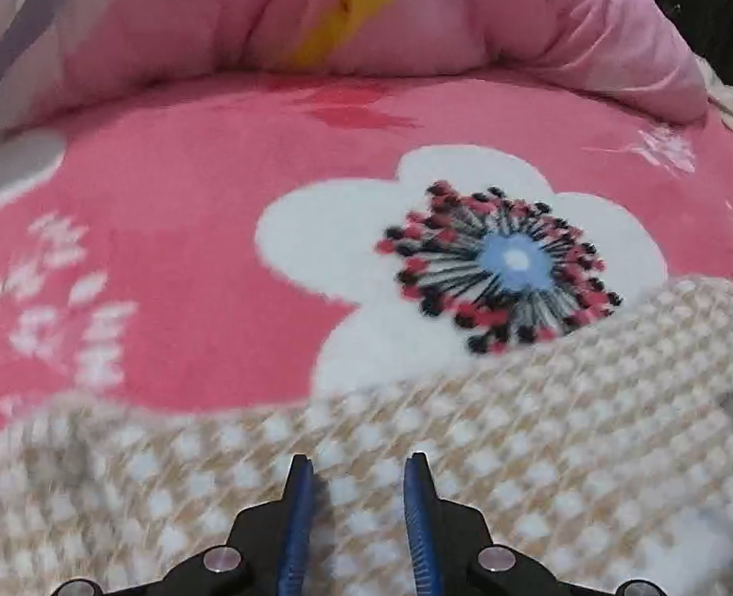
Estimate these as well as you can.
[INFO] camera range to the point at x=541, y=376: 15.8 centimetres.
[INFO] depth offset the point at x=648, y=367 relative to the point at x=578, y=488: 3.6 centimetres.
[INFO] depth reading for the point at x=605, y=107: 45.1 centimetres.
[INFO] Euclidean distance the point at x=45, y=327 to the point at x=648, y=367: 26.1 centimetres.
[INFO] d(the point at x=578, y=488, the point at x=285, y=317): 13.5 centimetres.
[INFO] range offset the point at x=45, y=327 behind the point at x=154, y=464: 6.9 centimetres.
[INFO] direct distance the point at x=605, y=107–the point at x=154, y=464: 52.7 centimetres.
[INFO] the point at x=285, y=317 camera range: 20.5 centimetres.
